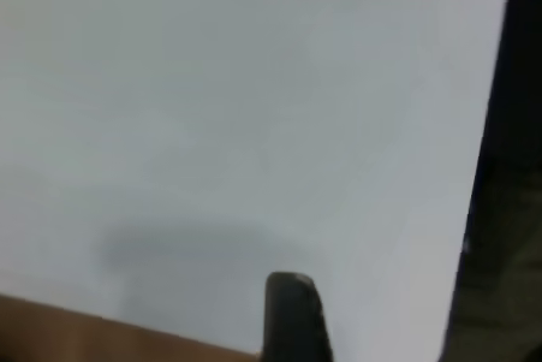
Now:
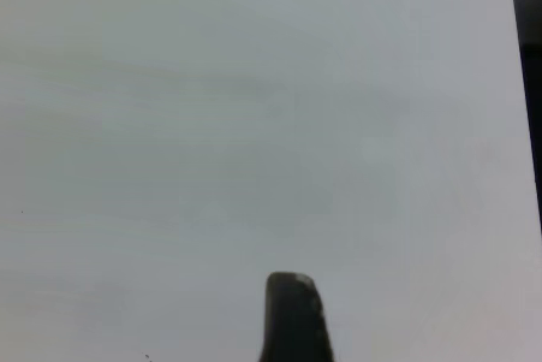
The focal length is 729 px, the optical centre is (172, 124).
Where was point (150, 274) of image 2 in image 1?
[60, 159]
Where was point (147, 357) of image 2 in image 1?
[45, 244]
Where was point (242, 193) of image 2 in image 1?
[172, 80]
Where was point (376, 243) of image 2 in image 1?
[302, 153]
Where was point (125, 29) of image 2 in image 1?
out of view
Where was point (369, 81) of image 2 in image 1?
out of view
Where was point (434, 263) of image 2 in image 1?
[355, 181]
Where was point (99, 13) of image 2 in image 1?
out of view
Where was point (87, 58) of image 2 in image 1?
out of view
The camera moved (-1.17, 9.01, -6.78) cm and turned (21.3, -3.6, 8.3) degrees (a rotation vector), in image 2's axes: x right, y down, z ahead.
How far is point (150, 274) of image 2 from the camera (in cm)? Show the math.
Match in image 1: (60, 159)
Lens distortion: small
With the camera's turn undone = (60, 159) rotated by (-21.3, 3.6, -8.3) degrees = (126, 462)
Disparity in y = 462 - 274 = 188 px
Pixels from centre = 462 - 124 = 338 px
Depth = (focal length × move down - pixels from centre × move ahead) / disparity = (729 × 9.01 - 338 × (-6.78)) / 188 = (6568.29 - (-2291.64)) / 188 = 8859.93 / 188 = 47.1 cm
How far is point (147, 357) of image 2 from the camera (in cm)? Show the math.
Match in image 1: (45, 244)
Lens distortion: small
With the camera's turn undone = (45, 244) rotated by (-21.3, 3.6, -8.3) degrees = (119, 570)
Disparity in y = 570 - 357 = 213 px
Pixels from centre = 570 - 124 = 446 px
Depth = (focal length × move down - pixels from centre × move ahead) / disparity = (729 × 9.01 - 446 × (-6.78)) / 213 = (6568.29 - (-3023.88)) / 213 = 9592.17 / 213 = 45.0 cm
